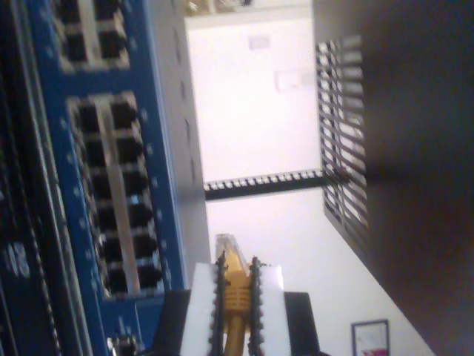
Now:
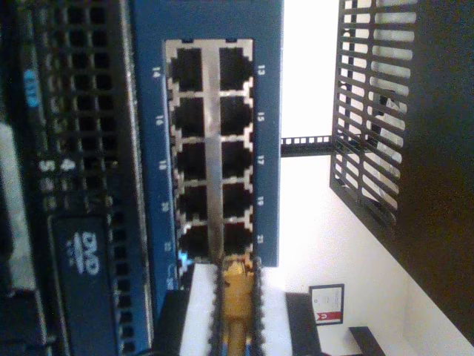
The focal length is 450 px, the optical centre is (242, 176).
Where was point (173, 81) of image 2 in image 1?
[77, 129]
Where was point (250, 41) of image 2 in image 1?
[131, 91]
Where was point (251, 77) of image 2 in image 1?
[136, 118]
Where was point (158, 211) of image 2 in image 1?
[76, 227]
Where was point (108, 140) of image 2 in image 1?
[25, 174]
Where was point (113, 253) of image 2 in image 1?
[38, 260]
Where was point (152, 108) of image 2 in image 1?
[62, 148]
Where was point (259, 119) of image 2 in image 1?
[147, 150]
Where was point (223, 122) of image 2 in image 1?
[119, 154]
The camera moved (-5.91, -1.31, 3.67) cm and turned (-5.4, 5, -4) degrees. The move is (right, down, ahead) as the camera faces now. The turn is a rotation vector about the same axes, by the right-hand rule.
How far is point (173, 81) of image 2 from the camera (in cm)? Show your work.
Same point in image 1: (77, 129)
Lens distortion: small
Without the rotation = (77, 129) rotated by (5.4, -5, 4) degrees = (33, 69)
Disparity in x = 33 − 173 = -140 px
Pixels from centre = 33 − 242 = -209 px
Depth = (focal length × move right − pixels from centre × move ahead) ÷ disparity = (450 × (-5.91) − (-209) × 3.67) ÷ (-140) = (-2659.5 − (-767.03)) ÷ (-140) = -1892.47 ÷ (-140) = 13.5 cm
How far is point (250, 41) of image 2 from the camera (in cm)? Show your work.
Same point in image 1: (131, 91)
Lens distortion: small
Without the rotation = (131, 91) rotated by (5.4, -5, 4) degrees = (93, 34)
Disparity in x = 93 − 250 = -157 px
Pixels from centre = 93 − 242 = -149 px
Depth = (focal length × move right − pixels from centre × move ahead) ÷ disparity = (450 × (-5.91) − (-149) × 3.67) ÷ (-157) = (-2659.5 − (-546.83)) ÷ (-157) = -2112.67 ÷ (-157) = 13.5 cm
